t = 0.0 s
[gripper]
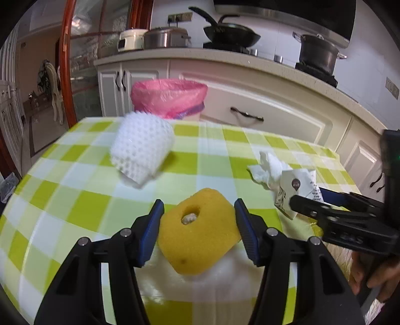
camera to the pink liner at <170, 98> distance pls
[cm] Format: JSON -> {"answer_cm": 37}
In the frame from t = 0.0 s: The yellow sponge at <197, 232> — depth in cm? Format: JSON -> {"answer_cm": 11}
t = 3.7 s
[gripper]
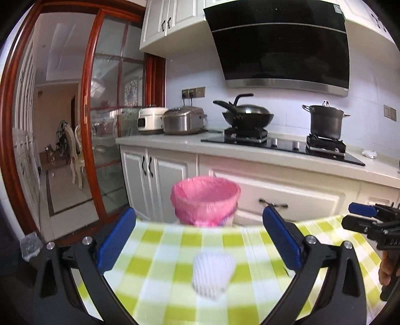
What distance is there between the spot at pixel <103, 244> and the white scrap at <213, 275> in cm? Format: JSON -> {"answer_cm": 23}
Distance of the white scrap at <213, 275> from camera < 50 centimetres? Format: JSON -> {"answer": true}
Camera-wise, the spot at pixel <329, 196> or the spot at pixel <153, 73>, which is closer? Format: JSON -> {"answer": "spot at pixel <329, 196>"}
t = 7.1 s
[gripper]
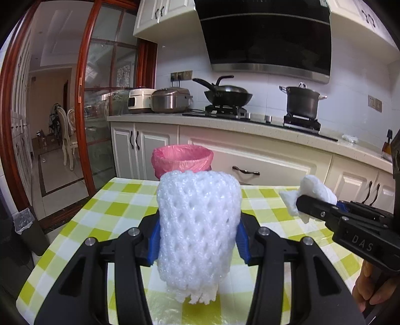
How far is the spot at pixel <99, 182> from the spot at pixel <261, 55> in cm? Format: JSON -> {"answer_cm": 180}
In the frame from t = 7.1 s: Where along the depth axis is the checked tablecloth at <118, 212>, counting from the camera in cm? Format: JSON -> {"answer_cm": 35}
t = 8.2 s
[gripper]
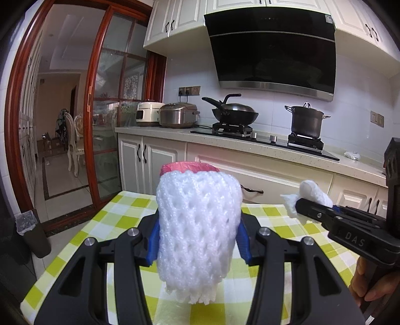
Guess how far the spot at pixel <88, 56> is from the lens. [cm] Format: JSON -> {"answer_cm": 258}
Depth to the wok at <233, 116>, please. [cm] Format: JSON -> {"answer_cm": 84}
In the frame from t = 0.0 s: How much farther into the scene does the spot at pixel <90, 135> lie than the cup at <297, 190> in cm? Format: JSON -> {"answer_cm": 13}
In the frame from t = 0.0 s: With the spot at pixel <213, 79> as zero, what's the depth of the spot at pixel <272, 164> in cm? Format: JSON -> {"answer_cm": -31}
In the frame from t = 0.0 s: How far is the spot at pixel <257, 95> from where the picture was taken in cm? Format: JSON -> {"answer_cm": 47}
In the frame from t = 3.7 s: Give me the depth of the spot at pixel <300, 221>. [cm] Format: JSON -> {"answer_cm": 51}
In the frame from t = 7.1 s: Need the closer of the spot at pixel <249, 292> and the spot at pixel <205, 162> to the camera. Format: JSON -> {"answer": "spot at pixel <249, 292>"}
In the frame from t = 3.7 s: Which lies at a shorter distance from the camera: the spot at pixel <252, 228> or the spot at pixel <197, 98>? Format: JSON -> {"answer": "spot at pixel <252, 228>"}
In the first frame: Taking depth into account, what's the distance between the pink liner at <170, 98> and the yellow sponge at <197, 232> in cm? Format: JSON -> {"answer_cm": 35}
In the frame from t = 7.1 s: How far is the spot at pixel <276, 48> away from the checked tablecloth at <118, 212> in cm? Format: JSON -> {"answer_cm": 119}
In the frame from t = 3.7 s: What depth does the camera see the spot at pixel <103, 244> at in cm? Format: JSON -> {"answer_cm": 6}
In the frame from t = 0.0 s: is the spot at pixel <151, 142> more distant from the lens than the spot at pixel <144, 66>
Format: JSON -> {"answer": false}
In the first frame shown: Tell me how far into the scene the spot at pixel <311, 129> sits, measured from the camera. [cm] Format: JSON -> {"answer_cm": 41}
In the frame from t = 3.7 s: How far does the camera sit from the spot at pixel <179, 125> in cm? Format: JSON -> {"answer_cm": 103}
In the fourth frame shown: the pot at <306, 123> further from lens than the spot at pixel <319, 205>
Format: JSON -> {"answer": true}
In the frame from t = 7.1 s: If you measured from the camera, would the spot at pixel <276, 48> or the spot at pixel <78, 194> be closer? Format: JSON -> {"answer": "spot at pixel <276, 48>"}
